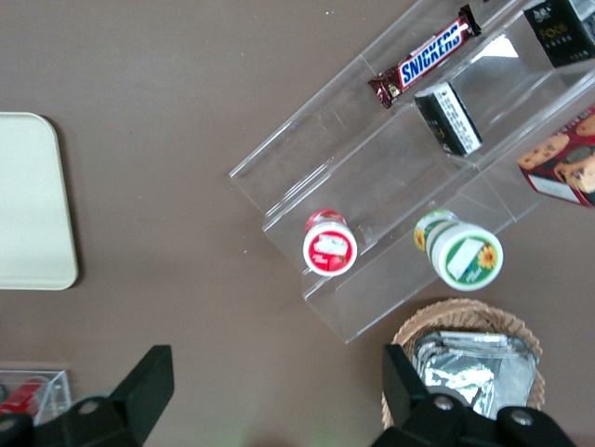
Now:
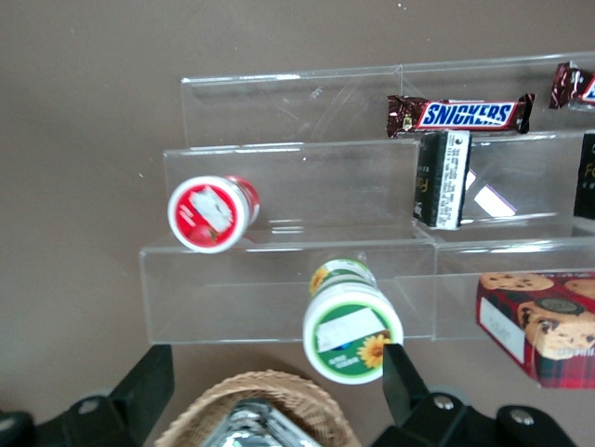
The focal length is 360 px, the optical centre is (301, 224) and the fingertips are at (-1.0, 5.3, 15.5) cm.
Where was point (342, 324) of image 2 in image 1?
[459, 257]
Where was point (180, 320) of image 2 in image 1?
[355, 318]
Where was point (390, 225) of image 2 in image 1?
[434, 168]
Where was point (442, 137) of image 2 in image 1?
[431, 98]
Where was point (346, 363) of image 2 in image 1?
[476, 275]
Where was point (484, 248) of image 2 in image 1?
[509, 144]
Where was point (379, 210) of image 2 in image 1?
[420, 163]
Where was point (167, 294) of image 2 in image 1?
[337, 310]
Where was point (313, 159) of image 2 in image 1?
[355, 165]
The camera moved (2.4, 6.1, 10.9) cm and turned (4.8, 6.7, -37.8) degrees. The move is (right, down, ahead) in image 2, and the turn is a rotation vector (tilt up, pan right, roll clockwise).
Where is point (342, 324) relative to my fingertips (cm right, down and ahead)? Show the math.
In image 1: (459, 257)
Lens distortion: small
Without the rotation = (459, 257) rotated by (-4.8, -6.7, 37.8) degrees = (355, 360)
Parallax in y = 360 - 324 = 36 px
Pixels from centre = 360 - 224 = 136 px
Depth = (focal length * move down - pixels from centre * move ahead) / parallax = (360 * 6.1 - 136 * 10.9) / 36 = (2196 - 1482.4) / 36 = 713.6 / 36 = 19.8 cm
Right of the camera = (x - centre x) * depth / focal length = (342 - 301) * 19.8 / 360 = 2.3 cm
Down from the camera = (y - centre y) * depth / focal length = (324 - 224) * 19.8 / 360 = 5.5 cm
From the fingertips = (right, down, depth) - fingertips = (2.3, 5.5, 19.8) - (-1.0, 5.3, 15.5) = (3.3, 0.2, 4.3) cm
Would closing now pinch that exact spot? no
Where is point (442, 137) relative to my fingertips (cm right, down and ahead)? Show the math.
In image 1: (431, 98)
Lens distortion: small
Without the rotation = (431, 98) rotated by (-4.8, -6.7, 37.8) degrees = (423, 220)
Parallax in y = 220 - 137 = 83 px
Pixels from centre = 220 - 224 = -4 px
Depth = (focal length * move down - pixels from centre * move ahead) / parallax = (360 * 6.1 - (-4) * 10.9) / 83 = (2196 - (-43.6)) / 83 = 2239.6 / 83 = 27.0 cm
Right of the camera = (x - centre x) * depth / focal length = (442 - 301) * 27.0 / 360 = 10.6 cm
Down from the camera = (y - centre y) * depth / focal length = (137 - 224) * 27.0 / 360 = -6.5 cm
From the fingertips = (right, down, depth) - fingertips = (10.6, -6.5, 27.0) - (-1.0, 5.3, 15.5) = (11.6, -11.8, 11.5) cm
Would closing now pinch that exact spot? no
